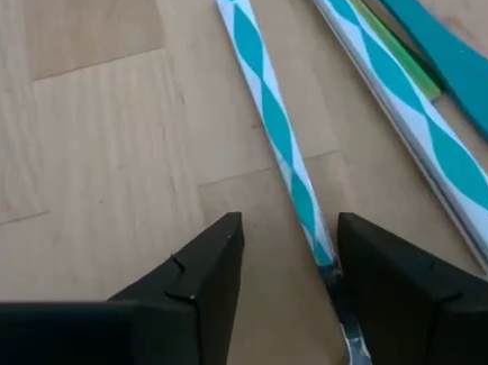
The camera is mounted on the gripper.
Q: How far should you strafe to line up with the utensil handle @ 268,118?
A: Left: 0.6 cm.
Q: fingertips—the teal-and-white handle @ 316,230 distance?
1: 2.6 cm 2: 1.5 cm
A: 2
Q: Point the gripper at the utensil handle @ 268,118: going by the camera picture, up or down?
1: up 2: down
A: 1
